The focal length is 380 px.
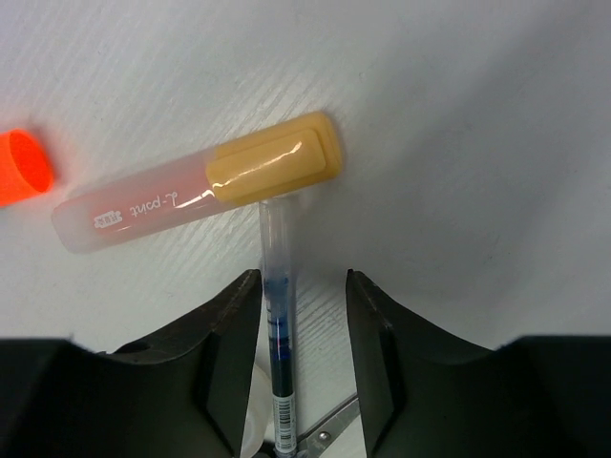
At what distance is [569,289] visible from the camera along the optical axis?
0.451 feet

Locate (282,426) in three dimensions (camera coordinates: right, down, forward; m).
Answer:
(-0.009, 0.091, 0.172)

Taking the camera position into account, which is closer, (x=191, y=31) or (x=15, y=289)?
(x=191, y=31)

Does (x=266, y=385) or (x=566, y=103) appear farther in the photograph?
(x=266, y=385)

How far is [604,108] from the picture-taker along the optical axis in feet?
0.390

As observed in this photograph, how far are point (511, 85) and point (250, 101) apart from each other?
0.088 meters

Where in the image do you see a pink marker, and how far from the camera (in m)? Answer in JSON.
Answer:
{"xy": [162, 206], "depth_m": 0.141}

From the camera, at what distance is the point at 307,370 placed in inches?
6.49

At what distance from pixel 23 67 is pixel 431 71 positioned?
0.153 meters

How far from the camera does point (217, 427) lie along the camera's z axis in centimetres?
7.7

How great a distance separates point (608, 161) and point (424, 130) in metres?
0.061

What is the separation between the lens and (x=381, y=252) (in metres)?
0.144

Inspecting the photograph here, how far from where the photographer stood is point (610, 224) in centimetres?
12.9

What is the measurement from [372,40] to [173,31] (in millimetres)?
70

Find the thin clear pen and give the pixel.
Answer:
(278, 315)

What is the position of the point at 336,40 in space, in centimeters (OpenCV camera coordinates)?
(1.2, -6.3, 12.5)

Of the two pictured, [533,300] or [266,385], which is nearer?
[533,300]

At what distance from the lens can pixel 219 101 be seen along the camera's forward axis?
0.137 m

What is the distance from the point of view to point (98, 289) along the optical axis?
0.558ft
